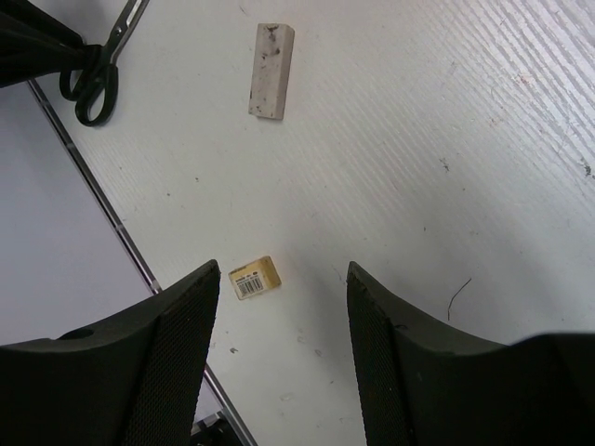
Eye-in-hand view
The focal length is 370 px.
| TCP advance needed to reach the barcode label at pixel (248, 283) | 5 cm |
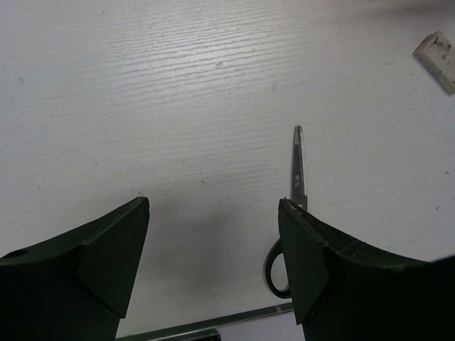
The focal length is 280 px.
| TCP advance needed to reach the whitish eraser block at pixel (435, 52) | 14 cm |
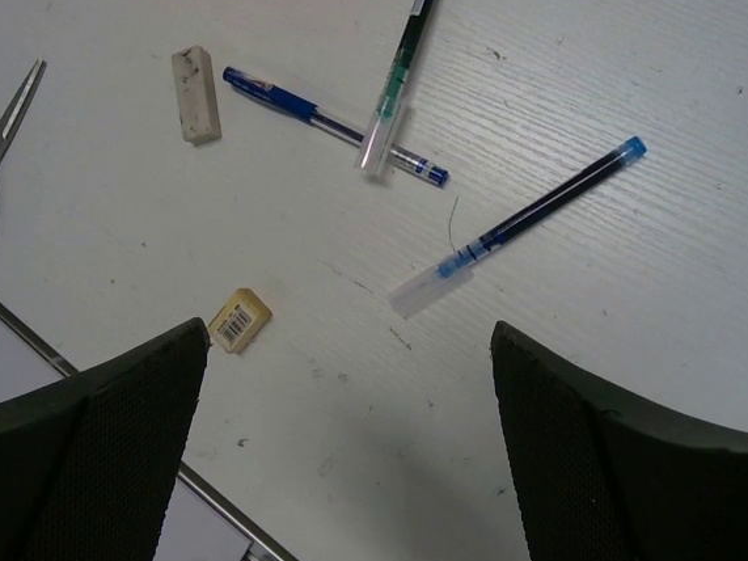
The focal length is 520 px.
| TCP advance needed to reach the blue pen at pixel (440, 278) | 9 cm |
